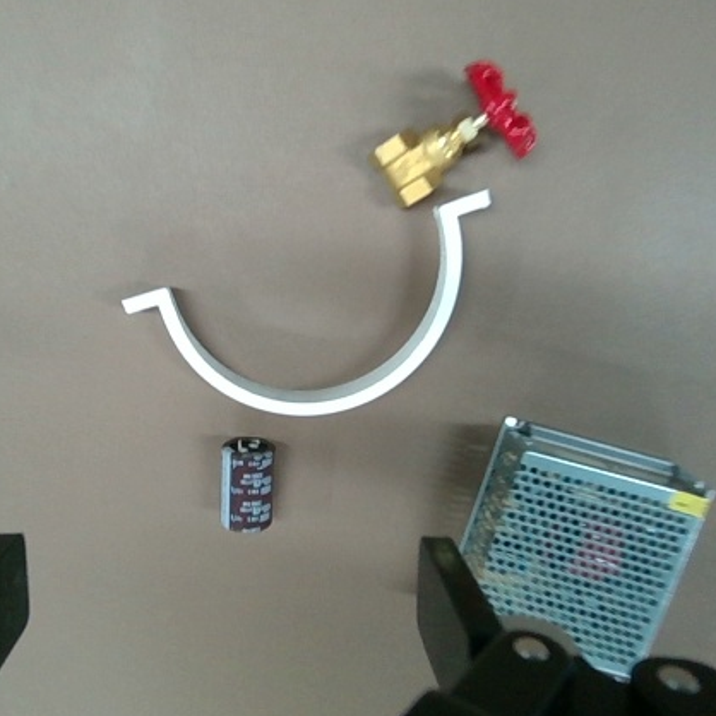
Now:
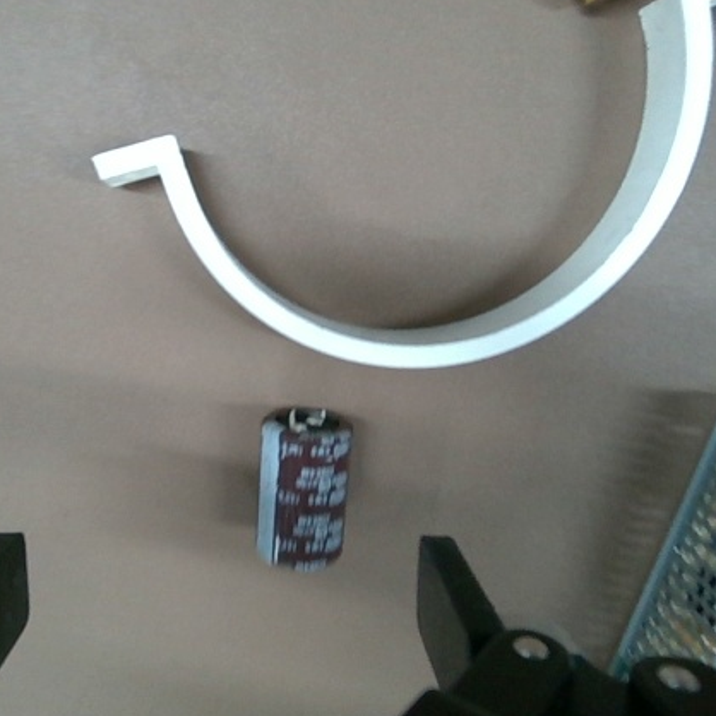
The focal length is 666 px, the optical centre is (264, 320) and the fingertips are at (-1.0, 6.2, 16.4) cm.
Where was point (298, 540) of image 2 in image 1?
[243, 515]
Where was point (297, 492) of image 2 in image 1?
[241, 487]
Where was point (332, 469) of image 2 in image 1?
[261, 474]
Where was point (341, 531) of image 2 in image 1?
[270, 510]
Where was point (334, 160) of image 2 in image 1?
[261, 292]
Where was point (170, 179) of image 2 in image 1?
[164, 310]
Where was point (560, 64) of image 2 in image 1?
[389, 238]
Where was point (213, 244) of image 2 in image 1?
[189, 348]
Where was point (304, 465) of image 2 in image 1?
[244, 472]
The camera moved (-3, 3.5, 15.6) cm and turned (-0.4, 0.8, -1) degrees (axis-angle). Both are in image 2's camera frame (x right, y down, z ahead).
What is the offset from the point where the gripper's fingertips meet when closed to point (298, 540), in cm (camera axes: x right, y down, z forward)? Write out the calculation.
Same point in image 1: (243, 515)
Lens distortion: small
Corrected for the turn = (243, 515) rotated by (0.4, -0.8, 1) degrees = (230, 510)
Parallax in x = 230 - 298 = -68 px
Pixels from centre = 230 - 264 = -34 px
Depth = (focal length · move right - pixels from centre · move ahead) / parallax = (666 · (-3) - (-34) · 15.6) / (-68) = (-1998 - (-530.4)) / (-68) = -1467.6 / (-68) = 21.6 cm
Right of the camera = (x - centre x) · depth / focal length = (298 - 264) · 21.6 / 666 = 1.1 cm
Down from the camera = (y - centre y) · depth / focal length = (540 - 320) · 21.6 / 666 = 7.1 cm
From the fingertips = (right, down, depth) - fingertips = (1.1, 7.1, 21.6) - (-1.0, 6.2, 16.4) = (2.1, 0.9, 5.2) cm
Between the fingers? no
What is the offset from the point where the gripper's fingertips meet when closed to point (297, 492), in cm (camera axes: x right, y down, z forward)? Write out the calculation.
Same point in image 1: (241, 487)
Lens distortion: small
Corrected for the turn = (241, 487) rotated by (0.4, -0.8, 1) degrees = (229, 482)
Parallax in x = 229 - 297 = -68 px
Pixels from centre = 229 - 264 = -35 px
Depth = (focal length · move right - pixels from centre · move ahead) / parallax = (666 · (-3) - (-35) · 15.6) / (-68) = (-1998 - (-546)) / (-68) = -1452 / (-68) = 21.4 cm
Right of the camera = (x - centre x) · depth / focal length = (297 - 264) · 21.4 / 666 = 1.1 cm
Down from the camera = (y - centre y) · depth / focal length = (492 - 320) · 21.4 / 666 = 5.5 cm
From the fingertips = (right, down, depth) - fingertips = (1.1, 5.5, 21.4) - (-1.0, 6.2, 16.4) = (2.1, -0.7, 5.0) cm
Between the fingers? no
